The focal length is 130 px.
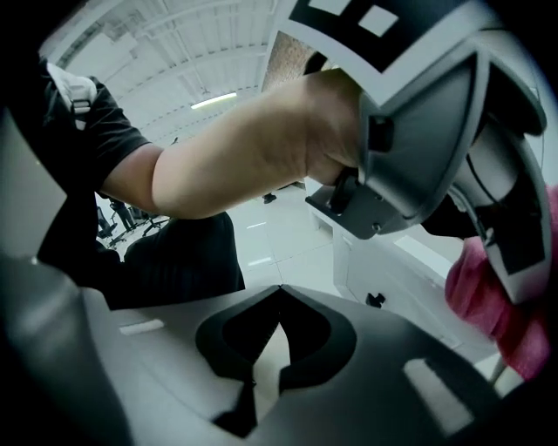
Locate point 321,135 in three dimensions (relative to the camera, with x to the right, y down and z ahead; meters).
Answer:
(0.024, -0.050, 0.067)

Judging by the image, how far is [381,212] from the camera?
79mm

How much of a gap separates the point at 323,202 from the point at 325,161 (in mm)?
37

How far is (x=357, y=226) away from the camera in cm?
10.0

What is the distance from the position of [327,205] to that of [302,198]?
1.656m

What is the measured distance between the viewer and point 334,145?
68 mm

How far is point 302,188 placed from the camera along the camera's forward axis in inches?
85.11

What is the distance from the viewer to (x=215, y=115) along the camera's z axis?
3562 millimetres

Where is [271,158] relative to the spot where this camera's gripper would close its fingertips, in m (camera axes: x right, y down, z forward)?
(0.000, -0.101, -0.013)

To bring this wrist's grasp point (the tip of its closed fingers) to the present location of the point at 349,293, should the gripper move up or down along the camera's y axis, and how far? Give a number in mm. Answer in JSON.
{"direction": "down", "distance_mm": 109}

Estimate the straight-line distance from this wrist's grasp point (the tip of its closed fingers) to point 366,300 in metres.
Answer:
0.175

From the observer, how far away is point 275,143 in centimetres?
8.3

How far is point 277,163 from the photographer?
96 mm

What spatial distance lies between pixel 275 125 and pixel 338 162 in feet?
0.162

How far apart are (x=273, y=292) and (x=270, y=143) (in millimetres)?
98

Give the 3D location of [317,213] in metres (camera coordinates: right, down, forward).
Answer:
(0.234, -0.049, 0.819)

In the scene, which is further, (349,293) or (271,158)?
(349,293)

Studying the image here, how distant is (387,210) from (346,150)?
1.91 inches

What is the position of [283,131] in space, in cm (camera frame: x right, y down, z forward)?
(0.2, -5.8, 7.6)

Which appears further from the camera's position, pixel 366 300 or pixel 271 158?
pixel 366 300

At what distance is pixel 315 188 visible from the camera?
74.1cm

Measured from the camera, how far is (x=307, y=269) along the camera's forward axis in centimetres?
66.4

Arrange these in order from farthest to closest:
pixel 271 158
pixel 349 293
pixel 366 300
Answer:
pixel 349 293 → pixel 366 300 → pixel 271 158

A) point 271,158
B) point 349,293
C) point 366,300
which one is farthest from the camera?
point 349,293

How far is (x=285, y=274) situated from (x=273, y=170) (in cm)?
65.2
